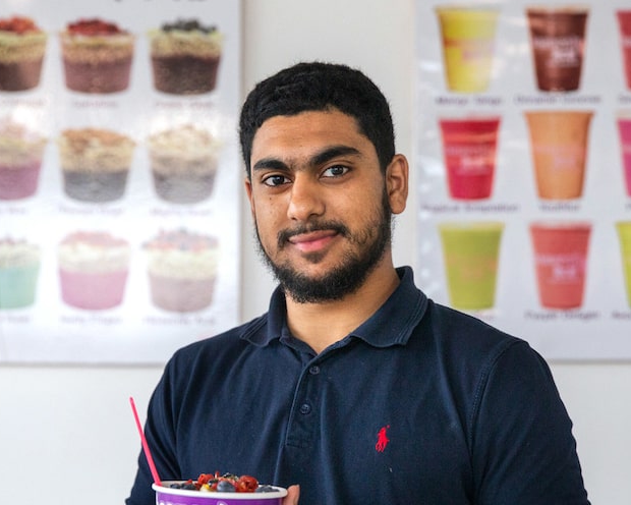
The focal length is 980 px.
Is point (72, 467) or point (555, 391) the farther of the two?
point (72, 467)

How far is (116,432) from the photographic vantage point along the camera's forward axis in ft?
6.49

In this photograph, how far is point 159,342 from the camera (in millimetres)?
1988

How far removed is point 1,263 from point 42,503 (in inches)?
19.4

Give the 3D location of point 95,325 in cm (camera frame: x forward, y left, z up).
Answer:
(199, 45, -15)

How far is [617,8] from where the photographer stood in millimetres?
2038

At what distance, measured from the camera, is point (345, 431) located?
1112 mm

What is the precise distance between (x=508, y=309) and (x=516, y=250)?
0.39 feet

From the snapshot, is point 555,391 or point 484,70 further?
point 484,70

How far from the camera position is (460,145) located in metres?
2.02

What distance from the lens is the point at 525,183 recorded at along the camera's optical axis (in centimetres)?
201

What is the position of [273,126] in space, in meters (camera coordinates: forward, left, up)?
(1.20, 0.05, 0.15)

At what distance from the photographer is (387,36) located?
2.06 metres

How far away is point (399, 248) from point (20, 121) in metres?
0.82

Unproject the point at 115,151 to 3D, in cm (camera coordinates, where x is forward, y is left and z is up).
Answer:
(203, 41, 21)

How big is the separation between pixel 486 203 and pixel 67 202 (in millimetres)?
860

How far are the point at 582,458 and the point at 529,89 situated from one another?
760mm

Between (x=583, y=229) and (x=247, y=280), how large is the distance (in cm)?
70

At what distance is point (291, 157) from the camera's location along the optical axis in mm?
1166

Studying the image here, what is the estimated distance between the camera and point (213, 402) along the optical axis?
122 centimetres

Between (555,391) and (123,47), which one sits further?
(123,47)
